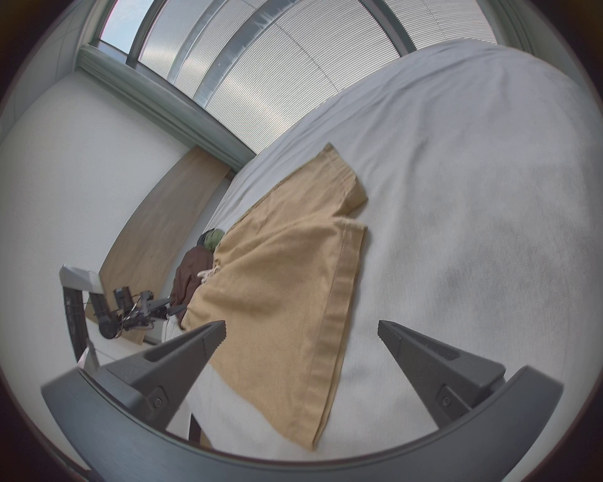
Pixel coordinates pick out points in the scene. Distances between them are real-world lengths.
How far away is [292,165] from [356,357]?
486 millimetres

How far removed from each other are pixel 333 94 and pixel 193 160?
1.19 metres

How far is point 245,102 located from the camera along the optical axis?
0.95m

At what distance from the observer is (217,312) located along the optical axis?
0.984 ft

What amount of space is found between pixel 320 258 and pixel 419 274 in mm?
101

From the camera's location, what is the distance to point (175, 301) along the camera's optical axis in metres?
0.51

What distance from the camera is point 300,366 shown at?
13.4 centimetres

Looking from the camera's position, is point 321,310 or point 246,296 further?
point 246,296

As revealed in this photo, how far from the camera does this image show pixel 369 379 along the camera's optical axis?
0.10 meters

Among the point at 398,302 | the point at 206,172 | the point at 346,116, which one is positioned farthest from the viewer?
the point at 206,172

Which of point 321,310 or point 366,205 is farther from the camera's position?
point 366,205

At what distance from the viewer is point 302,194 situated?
1.040 ft

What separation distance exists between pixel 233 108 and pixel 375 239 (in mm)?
1457

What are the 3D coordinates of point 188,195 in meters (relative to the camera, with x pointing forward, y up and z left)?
(1.043, 0.341, 0.838)

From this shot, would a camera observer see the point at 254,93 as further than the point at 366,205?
Yes

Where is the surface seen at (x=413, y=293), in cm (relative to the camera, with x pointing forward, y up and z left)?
(11.3, -4.3, -9.2)

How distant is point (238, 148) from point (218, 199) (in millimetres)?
461

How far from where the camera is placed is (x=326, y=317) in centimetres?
14.1

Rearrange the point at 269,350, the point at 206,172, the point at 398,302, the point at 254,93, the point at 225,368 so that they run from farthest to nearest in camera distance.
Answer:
the point at 206,172 → the point at 254,93 → the point at 225,368 → the point at 269,350 → the point at 398,302

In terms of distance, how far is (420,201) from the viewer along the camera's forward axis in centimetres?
14.4

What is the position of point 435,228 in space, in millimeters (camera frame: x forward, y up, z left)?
(123, 12, -123)

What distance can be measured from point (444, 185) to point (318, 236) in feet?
0.50

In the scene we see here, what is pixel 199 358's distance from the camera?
6.0 cm
